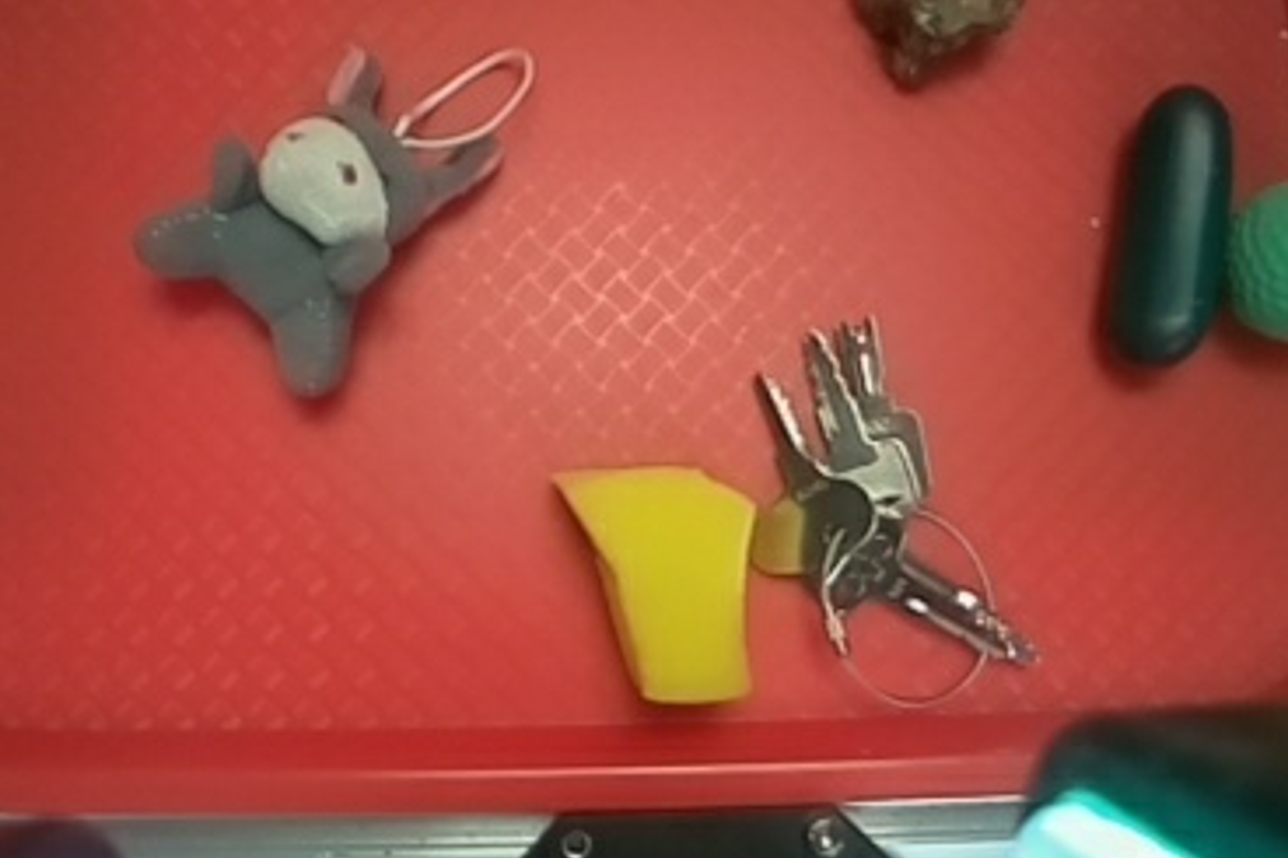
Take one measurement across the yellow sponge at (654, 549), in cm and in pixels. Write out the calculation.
True size ~ 5.5 cm
Endpoints: (654, 467), (654, 702)
Apparent size = 702 - 467 = 235 px
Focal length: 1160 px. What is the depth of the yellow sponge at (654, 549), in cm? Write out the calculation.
Depth = focal length * true size / apparent size = 1160 * 5.5 / 235 = 27.1 cm
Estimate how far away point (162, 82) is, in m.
0.298
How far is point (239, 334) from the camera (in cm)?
29.3
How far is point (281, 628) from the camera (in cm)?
28.7
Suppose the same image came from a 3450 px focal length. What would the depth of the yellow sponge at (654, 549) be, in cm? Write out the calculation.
Depth = focal length * true size / apparent size = 3450 * 5.5 / 235 = 80.7 cm
